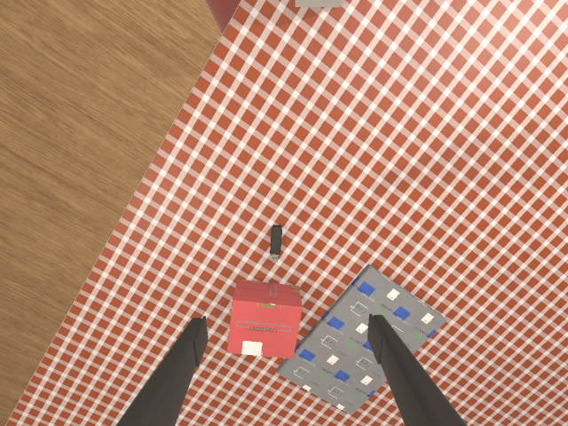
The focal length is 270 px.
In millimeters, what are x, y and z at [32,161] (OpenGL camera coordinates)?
(-967, 200, -1025)

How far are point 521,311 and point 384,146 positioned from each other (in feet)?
1.10

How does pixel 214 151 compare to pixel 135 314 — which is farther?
pixel 135 314

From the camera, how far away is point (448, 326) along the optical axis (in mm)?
404

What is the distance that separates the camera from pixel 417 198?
1.149ft

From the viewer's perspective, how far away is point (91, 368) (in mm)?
405

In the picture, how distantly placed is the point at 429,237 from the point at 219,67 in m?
0.34

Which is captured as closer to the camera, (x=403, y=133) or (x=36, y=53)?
(x=403, y=133)

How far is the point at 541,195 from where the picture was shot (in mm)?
354

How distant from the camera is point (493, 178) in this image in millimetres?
346

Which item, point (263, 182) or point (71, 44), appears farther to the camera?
point (71, 44)

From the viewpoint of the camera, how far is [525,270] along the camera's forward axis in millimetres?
383

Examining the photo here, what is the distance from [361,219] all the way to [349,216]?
0.02 metres

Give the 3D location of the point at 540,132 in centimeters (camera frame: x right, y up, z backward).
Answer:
(32.1, 10.0, -33.3)

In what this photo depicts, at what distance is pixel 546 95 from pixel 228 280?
1.515 ft

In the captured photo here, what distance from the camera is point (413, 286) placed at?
15.13 inches

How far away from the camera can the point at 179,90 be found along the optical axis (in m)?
0.98
